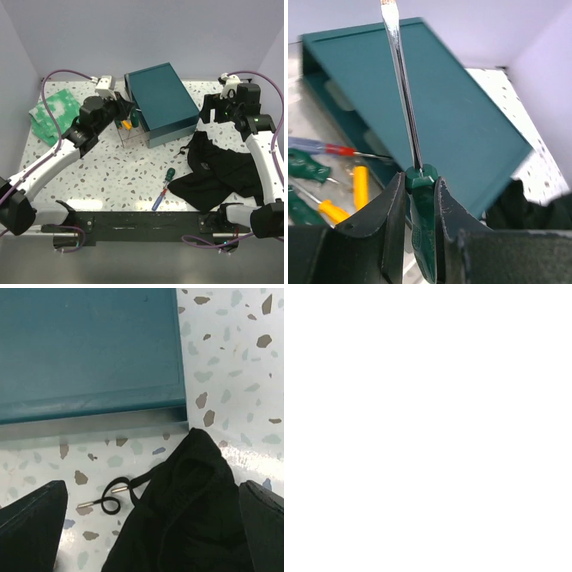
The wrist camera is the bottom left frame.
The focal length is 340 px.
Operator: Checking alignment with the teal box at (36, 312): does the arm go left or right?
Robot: Left.
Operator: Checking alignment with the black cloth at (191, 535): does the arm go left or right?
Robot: Right.
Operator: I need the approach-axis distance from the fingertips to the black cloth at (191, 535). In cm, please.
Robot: Approximately 7.1 centimetres.
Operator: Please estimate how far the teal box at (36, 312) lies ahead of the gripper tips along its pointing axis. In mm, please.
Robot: Approximately 165 millimetres.
